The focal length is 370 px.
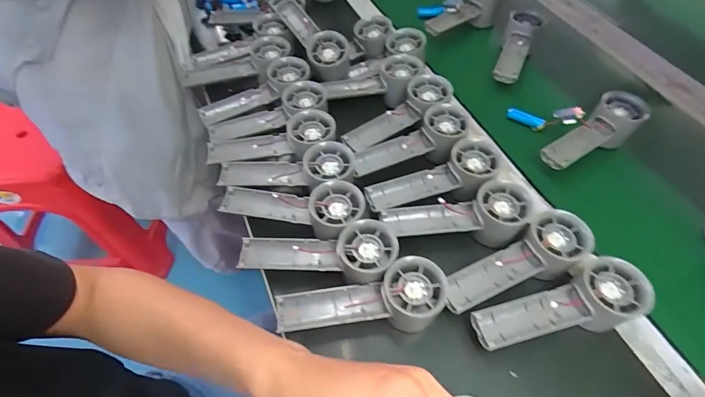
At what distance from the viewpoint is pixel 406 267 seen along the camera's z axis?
353mm

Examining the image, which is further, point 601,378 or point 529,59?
point 529,59

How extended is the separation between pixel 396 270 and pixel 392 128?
20.3 centimetres

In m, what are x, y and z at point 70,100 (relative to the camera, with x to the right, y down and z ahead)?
(-0.388, -0.135, 0.509)

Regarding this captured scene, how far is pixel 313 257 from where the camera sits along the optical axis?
1.248ft

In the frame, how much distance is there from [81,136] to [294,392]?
0.549 meters

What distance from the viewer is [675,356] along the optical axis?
35.7 cm

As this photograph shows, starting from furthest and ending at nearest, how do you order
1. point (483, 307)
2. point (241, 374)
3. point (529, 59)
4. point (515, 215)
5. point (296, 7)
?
point (529, 59) > point (296, 7) > point (515, 215) > point (483, 307) > point (241, 374)

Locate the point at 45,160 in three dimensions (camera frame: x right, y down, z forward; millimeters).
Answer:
(-716, -88, 864)

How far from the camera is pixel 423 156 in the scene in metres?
0.459

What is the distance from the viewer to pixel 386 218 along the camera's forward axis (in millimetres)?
409

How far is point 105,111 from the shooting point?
1.713 ft

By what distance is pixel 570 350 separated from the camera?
360 millimetres

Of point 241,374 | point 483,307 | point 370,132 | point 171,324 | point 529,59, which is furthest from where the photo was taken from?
point 529,59

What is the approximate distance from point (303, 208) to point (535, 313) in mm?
259

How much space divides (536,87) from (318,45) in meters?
0.403

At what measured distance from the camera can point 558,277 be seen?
1.272 feet

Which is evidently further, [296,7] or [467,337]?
[296,7]

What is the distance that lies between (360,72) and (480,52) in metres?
0.280

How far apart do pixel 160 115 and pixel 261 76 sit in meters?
0.159

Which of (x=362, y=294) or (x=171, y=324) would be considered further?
(x=362, y=294)

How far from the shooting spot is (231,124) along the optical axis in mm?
483

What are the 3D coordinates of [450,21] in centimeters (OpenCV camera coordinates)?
(16.5, -29.8, 62.2)
